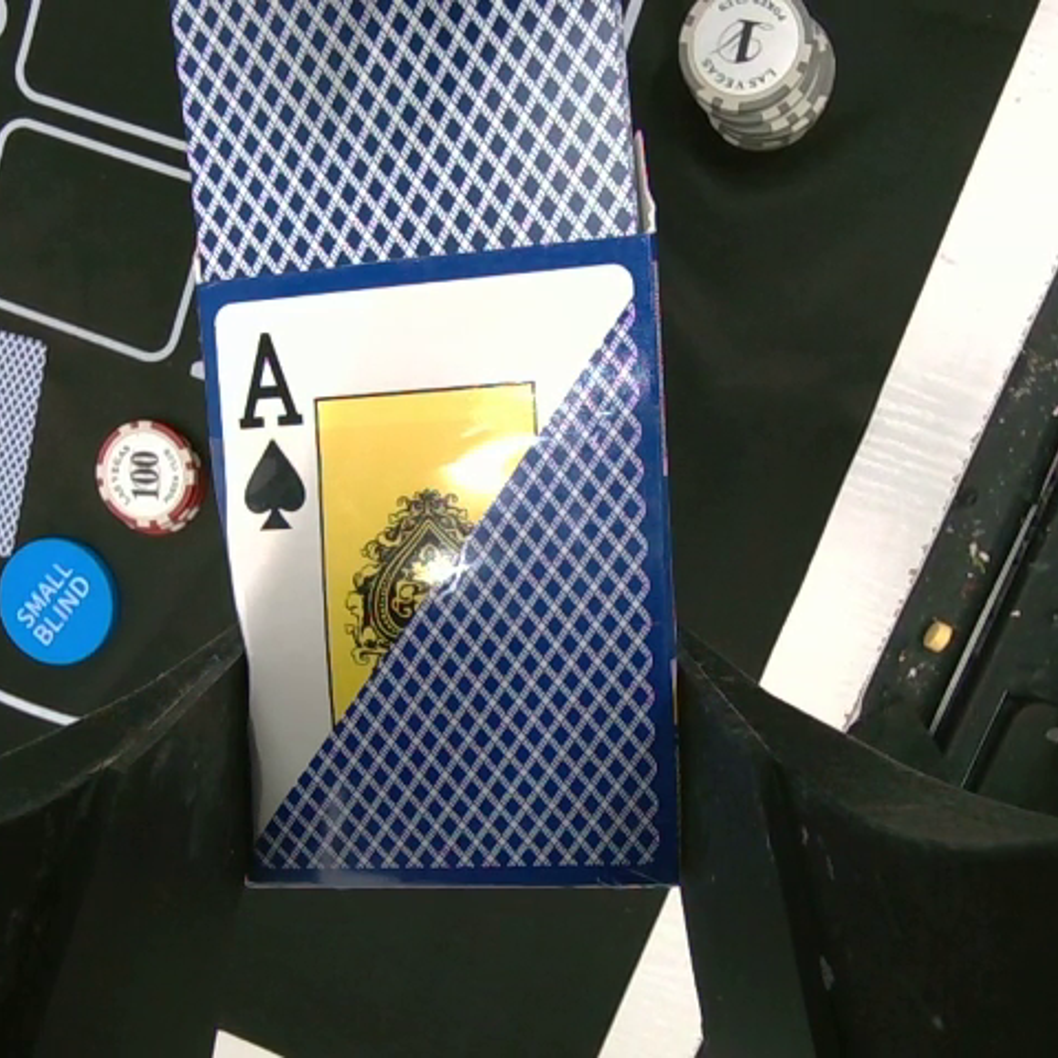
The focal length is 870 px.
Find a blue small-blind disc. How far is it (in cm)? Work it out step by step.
Position in the image: (56, 596)
Edges: (57, 538), (57, 664)
Span in pixels = 664 − 538 = 126 px
True span ≈ 5.0 cm
Depth = focal length × true span ÷ span in pixels = 870 × 5.0 ÷ 126 = 34.5 cm
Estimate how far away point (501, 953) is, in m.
0.332
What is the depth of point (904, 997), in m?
0.060
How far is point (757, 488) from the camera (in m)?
0.301
